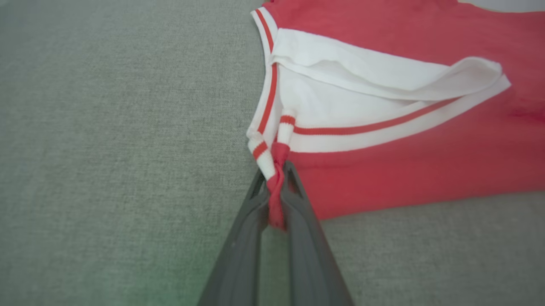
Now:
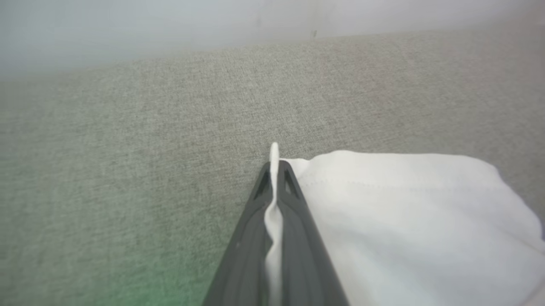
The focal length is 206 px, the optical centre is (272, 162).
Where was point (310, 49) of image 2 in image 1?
out of view
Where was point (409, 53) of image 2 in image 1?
out of view
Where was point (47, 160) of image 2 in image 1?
out of view
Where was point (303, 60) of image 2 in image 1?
out of view
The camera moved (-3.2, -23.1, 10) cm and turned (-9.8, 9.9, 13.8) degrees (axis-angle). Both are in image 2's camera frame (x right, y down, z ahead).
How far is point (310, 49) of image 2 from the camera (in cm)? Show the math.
Match in image 1: out of view, so can't triangulate
Depth ≈ 12.3 cm
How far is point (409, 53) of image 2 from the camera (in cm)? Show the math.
Match in image 1: out of view, so can't triangulate
Depth ≈ 13.3 cm
